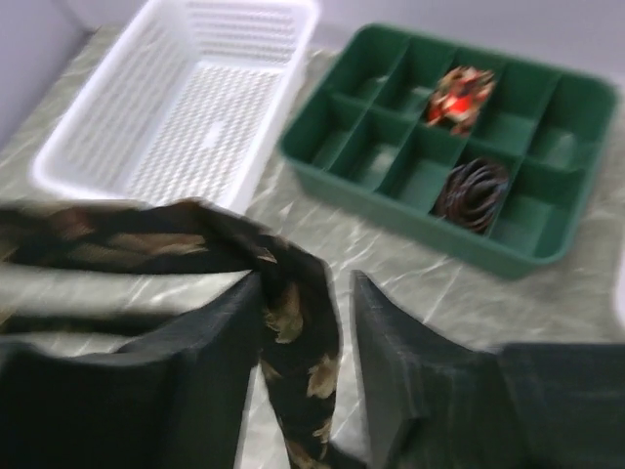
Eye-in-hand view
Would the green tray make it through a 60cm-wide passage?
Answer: Yes.
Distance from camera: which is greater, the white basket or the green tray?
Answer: white basket
